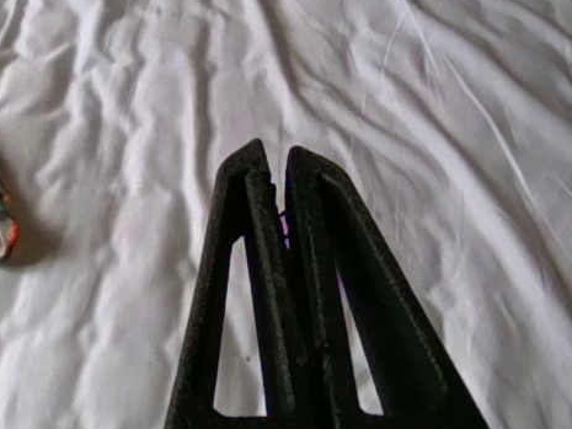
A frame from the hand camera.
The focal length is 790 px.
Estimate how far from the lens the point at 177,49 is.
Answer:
It's roughly 71.8 centimeters from the lens.
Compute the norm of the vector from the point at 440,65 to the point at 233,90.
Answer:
Straight line: 18.5 centimeters.
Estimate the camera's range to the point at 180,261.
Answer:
Depth: 60.3 centimeters.
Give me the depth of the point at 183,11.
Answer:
It's roughly 74.4 centimeters from the lens.
